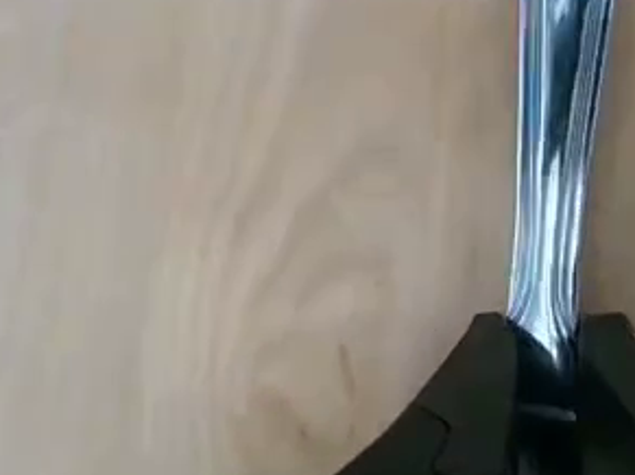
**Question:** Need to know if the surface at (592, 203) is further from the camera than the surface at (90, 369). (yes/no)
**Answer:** no

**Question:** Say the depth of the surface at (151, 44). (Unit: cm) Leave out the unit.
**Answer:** 13.4

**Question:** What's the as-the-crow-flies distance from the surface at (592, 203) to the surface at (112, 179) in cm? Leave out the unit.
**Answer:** 8.3

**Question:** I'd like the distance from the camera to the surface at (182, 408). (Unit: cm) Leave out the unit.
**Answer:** 12.6

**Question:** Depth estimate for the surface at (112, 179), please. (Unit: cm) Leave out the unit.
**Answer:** 13.4

